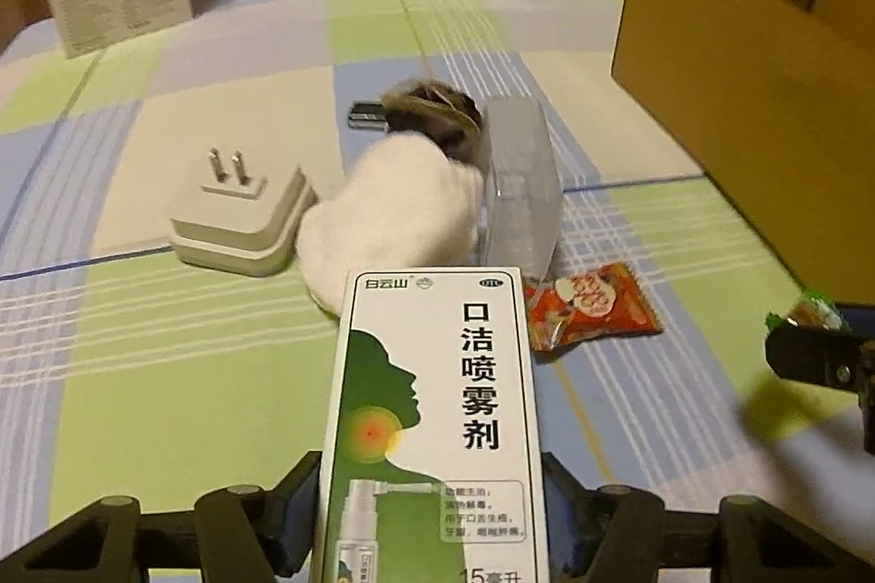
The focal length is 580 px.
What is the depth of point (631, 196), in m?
0.31
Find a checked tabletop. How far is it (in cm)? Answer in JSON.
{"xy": [60, 335], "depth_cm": 23.9}
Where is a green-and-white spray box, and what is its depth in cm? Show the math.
Pixel: (433, 444)
Edges: (324, 449), (539, 443)
Apparent size = √((539 − 324)² + (449 − 443)²) = 215 px
True size ≈ 5.3 cm
Distance = focal length × true size ÷ apparent size = 580 × 5.3 ÷ 215 = 14.3 cm
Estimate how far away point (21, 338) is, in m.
0.24
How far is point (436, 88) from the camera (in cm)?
27.9
